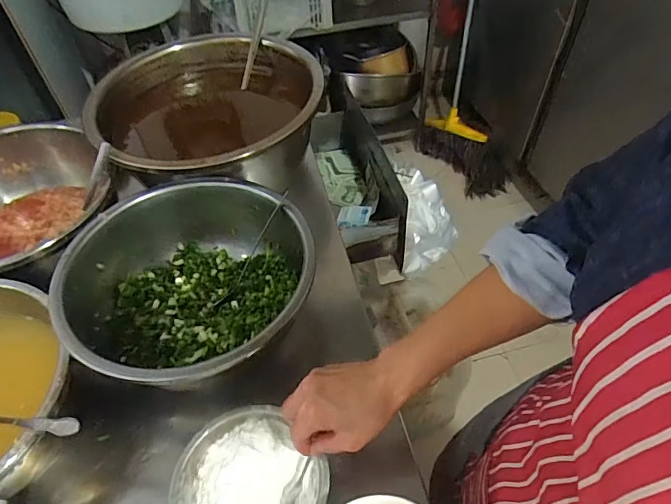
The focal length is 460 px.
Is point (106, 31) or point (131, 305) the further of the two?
point (106, 31)

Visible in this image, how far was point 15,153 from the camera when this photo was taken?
29.24 inches

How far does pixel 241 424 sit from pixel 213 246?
0.949 feet

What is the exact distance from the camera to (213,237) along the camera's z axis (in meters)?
0.68

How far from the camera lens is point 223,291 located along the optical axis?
2.103ft

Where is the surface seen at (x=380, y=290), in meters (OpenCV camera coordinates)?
(0.108, 0.097, 1.119)

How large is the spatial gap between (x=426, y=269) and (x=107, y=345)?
73.7 cm

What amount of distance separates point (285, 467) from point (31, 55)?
63.51 inches

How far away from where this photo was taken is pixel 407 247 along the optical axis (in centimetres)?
106.3

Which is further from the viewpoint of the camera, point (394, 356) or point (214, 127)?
point (214, 127)

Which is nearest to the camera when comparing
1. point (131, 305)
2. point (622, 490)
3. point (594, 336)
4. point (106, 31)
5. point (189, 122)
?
point (622, 490)

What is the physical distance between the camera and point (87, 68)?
7.199 ft

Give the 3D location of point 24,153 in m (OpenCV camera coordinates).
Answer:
(-0.486, -0.151, 0.745)

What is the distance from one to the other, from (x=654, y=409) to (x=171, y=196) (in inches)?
22.90

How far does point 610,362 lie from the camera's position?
0.649 ft

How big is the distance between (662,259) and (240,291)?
0.50 metres

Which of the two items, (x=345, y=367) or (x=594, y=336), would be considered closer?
(x=594, y=336)

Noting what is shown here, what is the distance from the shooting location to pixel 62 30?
1898 mm

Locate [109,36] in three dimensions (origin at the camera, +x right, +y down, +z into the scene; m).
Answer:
(-0.839, -0.794, 1.782)

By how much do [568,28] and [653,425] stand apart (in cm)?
44.3

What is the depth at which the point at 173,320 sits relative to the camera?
566mm

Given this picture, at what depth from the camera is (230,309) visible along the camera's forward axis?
57.5 cm

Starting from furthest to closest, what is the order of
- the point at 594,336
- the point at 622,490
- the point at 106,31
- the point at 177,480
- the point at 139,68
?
the point at 106,31 → the point at 139,68 → the point at 177,480 → the point at 594,336 → the point at 622,490
